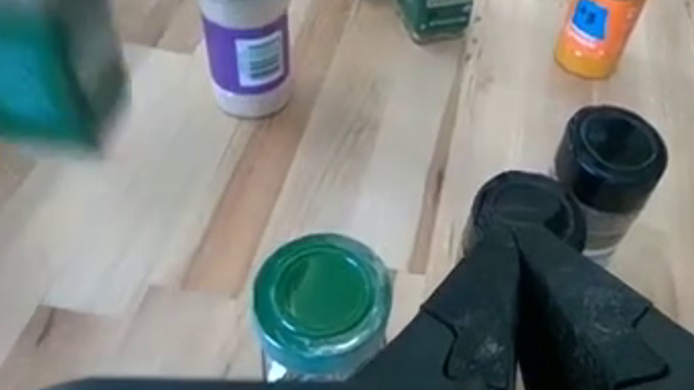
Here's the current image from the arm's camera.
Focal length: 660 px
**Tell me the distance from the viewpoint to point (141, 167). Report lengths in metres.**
~0.385m.

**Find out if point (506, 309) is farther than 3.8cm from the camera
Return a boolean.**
True

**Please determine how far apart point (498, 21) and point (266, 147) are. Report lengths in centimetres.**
~20.7cm.

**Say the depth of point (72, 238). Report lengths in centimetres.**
~35.6cm.

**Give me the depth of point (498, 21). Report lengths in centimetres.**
~47.9cm.

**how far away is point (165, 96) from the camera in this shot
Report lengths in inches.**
~16.5in.

